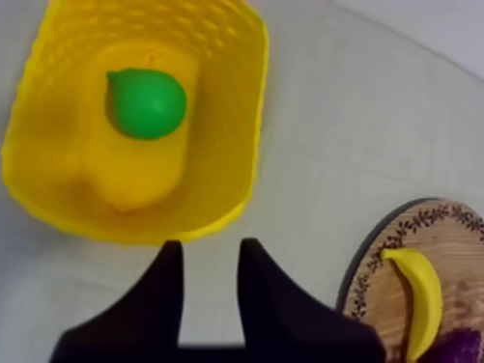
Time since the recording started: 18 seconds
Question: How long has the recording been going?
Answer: It has been going for 18 seconds.

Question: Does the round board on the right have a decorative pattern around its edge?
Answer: Yes, there is a dark decorative pattern around its edge.

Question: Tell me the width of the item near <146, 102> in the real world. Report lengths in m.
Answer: 0.073 m

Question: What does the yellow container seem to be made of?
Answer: It seems to be made of plastic.

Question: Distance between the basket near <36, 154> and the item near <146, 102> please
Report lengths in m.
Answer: 0.115 m

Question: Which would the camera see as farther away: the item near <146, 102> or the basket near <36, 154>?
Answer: The item near <146, 102>

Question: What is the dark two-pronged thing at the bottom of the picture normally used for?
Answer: It is a gripper, normally used for grasping and picking up objects.

